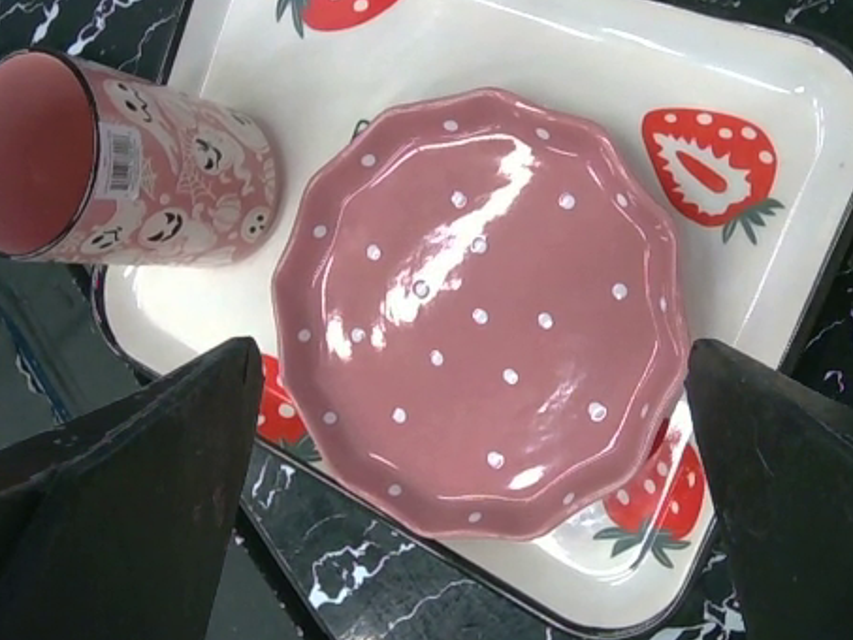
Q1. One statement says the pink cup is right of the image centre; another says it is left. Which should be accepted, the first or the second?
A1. The second.

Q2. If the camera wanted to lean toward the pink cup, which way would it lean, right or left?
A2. Left.

